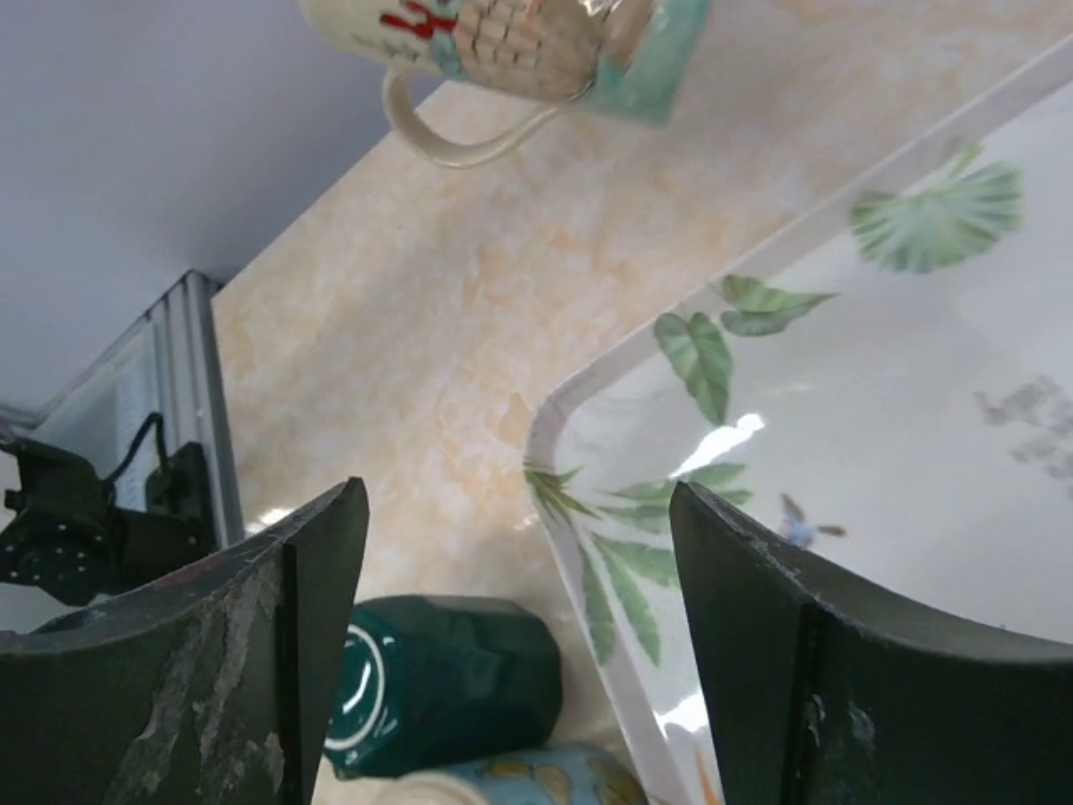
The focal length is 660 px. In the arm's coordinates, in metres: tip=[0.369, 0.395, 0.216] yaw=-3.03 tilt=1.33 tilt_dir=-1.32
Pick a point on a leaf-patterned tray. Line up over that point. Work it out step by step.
Leaf-patterned tray: pixel (865, 384)
Going straight down, the gripper lands at: (721, 600)
Error right in the picture ≈ 0.078 m
Error up in the picture ≈ 0.089 m
Picture right, in the arm's axes = (cos(yaw), sin(yaw)) = (cos(-3.03), sin(-3.03)) = (-0.994, -0.111)
Picture up, in the arm's axes = (-sin(yaw), cos(yaw)) = (0.111, -0.994)
Move = error right × picture right + error up × picture up = 0.078 × (-0.994, -0.111) + 0.089 × (0.111, -0.994) = (-0.068, -0.097) m
New position = tip + move = (0.369, 0.395) + (-0.068, -0.097) = (0.301, 0.298) m
Distance to move = √((-0.068)² + (-0.097)²) = 0.118 m
Lined up to begin with (within 0.02 m)? 0.118 ≥ 0.02, so no
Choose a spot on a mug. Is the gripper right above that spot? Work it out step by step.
Mug: pixel (606, 57)
Going straight down, the gripper lands at: (721, 600)
Error right in the picture ≈ 0.020 m (measured parallel to the ground, though from here the point appears left of the landing spot)
Error up in the picture ≈ 0.155 m
Picture right, in the arm's axes = (cos(yaw), sin(yaw)) = (cos(-3.03), sin(-3.03)) = (-0.994, -0.111)
Picture up, in the arm's axes = (-sin(yaw), cos(yaw)) = (0.111, -0.994)
Move = error right × picture right + error up × picture up = 0.020 × (-0.994, -0.111) + 0.155 × (0.111, -0.994) = (-0.003, -0.156) m
New position = tip + move = (0.369, 0.395) + (-0.003, -0.156) = (0.366, 0.239) m
Distance to move = √((-0.003)² + (-0.156)²) = 0.156 m
Lined up (within 0.02 m)? 0.156 ≥ 0.02, so no
